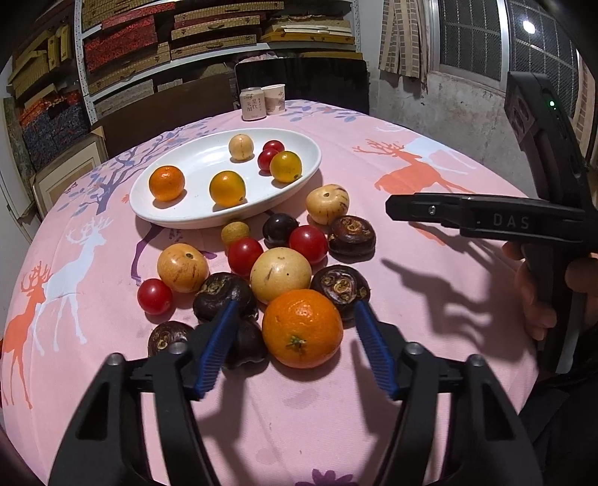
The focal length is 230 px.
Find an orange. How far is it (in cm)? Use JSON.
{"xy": [301, 327], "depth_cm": 10.9}
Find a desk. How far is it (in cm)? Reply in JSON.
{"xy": [429, 156], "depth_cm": 32.8}
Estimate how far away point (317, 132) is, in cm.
42.2
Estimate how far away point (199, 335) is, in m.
0.08
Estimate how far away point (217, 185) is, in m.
0.22
